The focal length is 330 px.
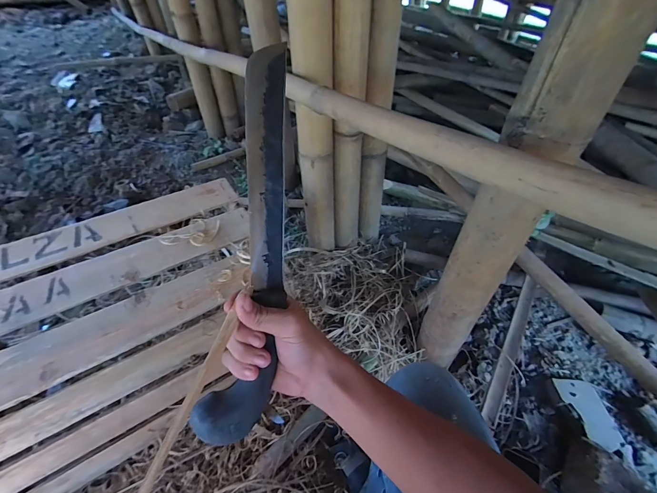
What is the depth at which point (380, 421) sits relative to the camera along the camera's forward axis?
0.302 m

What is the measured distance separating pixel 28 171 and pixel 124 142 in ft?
1.228

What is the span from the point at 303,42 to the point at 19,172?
1.384 meters

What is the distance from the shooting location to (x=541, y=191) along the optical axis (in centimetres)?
30.3

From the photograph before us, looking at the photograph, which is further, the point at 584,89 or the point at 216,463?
the point at 216,463

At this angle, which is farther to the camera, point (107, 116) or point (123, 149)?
point (107, 116)

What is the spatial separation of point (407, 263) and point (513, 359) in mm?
385

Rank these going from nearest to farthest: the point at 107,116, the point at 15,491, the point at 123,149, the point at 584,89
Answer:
the point at 584,89 < the point at 15,491 < the point at 123,149 < the point at 107,116

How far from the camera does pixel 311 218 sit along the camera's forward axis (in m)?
0.937

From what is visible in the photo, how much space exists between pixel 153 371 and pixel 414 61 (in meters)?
1.730

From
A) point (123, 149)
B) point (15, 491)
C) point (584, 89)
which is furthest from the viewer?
point (123, 149)

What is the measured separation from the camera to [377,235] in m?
1.134

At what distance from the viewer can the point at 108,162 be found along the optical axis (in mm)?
1401

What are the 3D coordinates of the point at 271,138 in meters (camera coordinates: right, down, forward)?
(-0.060, -0.113, 0.346)

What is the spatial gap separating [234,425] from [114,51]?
2752 millimetres

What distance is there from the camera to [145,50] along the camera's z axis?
2.113 meters

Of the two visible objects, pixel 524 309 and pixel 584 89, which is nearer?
pixel 584 89

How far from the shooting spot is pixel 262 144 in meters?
0.343

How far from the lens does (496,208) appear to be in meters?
0.488

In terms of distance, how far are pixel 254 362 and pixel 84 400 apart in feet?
1.299

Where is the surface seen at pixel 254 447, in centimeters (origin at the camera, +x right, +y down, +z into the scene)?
(-14.6, 39.6, 64.8)

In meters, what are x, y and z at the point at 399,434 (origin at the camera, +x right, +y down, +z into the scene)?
(0.064, 0.171, 0.299)

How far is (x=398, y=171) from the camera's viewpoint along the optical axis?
1403 millimetres
